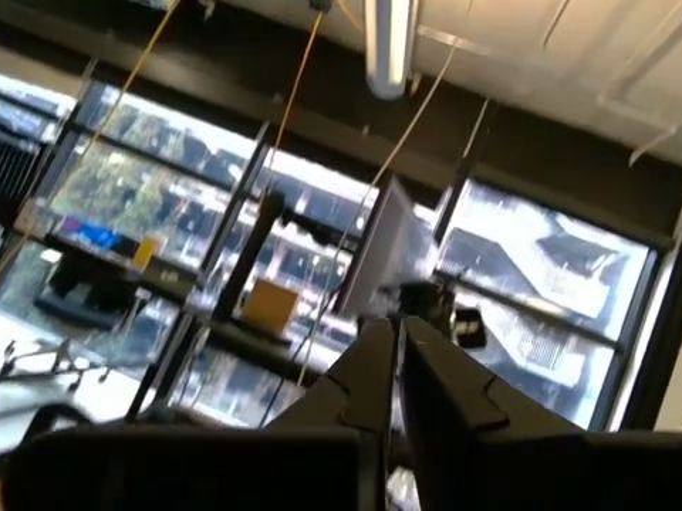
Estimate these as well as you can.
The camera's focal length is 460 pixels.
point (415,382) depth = 0.09 m
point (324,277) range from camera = 3.30 m
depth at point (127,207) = 3.56 m
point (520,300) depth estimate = 3.43 m
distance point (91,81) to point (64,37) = 0.39 m
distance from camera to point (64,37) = 3.62 m
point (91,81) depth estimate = 3.63 m
